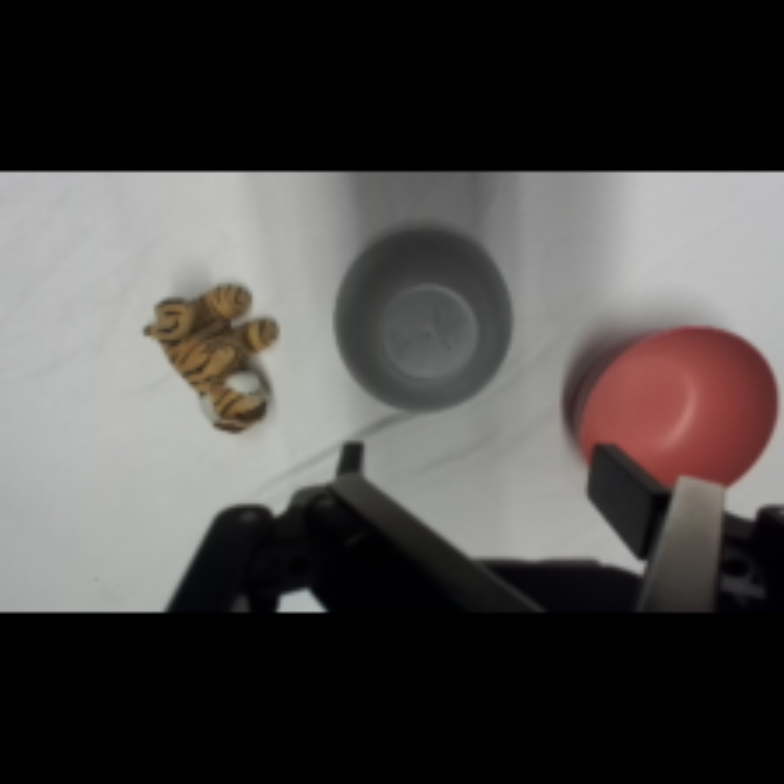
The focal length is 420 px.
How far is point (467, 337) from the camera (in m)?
0.366
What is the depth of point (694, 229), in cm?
40.2
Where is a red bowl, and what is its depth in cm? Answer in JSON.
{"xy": [680, 400], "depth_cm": 44.4}
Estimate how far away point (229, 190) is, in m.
0.388
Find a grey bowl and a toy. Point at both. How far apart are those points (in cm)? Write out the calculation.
Grey bowl: pixel (425, 320), depth ≈ 36.1 cm
Toy: pixel (215, 351), depth ≈ 36.6 cm
Offset in the image plane ≈ 18.3 cm
Depth offset = 36.6 − 36.1 = 0.5 cm
Total distance = √(offset in the image plane² + depth offset²) = √(18.3² + 0.5²) = 18.3 cm
